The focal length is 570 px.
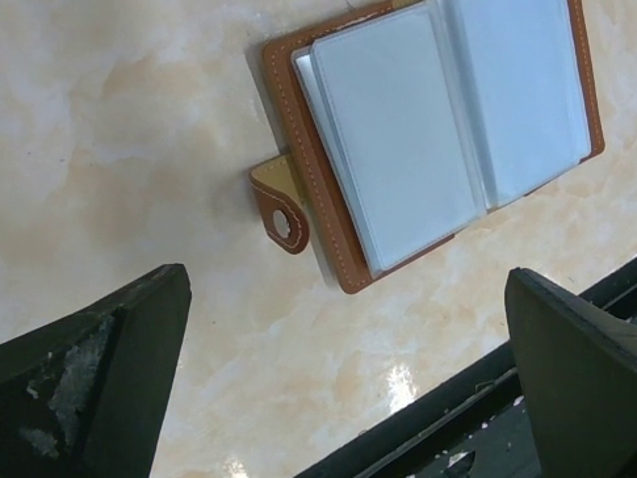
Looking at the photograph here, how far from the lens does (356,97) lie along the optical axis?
0.211 m

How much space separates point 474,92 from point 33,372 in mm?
201

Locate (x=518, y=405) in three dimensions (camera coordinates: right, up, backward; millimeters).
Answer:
(106, -88, -301)

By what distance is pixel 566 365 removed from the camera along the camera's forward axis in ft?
0.350

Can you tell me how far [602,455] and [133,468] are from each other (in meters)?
0.088

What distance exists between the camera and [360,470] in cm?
27.4

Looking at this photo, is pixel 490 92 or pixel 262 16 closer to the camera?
pixel 262 16

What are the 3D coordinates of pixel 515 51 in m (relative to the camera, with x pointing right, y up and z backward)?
(0.085, 0.081, -0.237)

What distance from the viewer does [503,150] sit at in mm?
246

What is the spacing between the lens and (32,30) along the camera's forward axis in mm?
174

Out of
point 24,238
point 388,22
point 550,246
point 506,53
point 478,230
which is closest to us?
point 24,238

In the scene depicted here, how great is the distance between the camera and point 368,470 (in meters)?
0.276

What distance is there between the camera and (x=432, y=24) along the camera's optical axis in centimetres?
21.9

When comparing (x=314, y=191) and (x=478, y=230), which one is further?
(x=478, y=230)

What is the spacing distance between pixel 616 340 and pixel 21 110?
0.573 ft

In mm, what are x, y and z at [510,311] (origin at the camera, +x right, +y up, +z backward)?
(49, -19, -144)

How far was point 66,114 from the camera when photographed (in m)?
0.183

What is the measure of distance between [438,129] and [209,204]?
0.097 meters

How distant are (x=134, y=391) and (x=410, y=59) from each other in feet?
0.526

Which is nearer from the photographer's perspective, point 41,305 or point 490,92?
point 41,305

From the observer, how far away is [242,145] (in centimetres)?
20.9

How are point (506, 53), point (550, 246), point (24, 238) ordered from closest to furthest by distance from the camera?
point (24, 238) < point (506, 53) < point (550, 246)

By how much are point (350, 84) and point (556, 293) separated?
12.0 centimetres
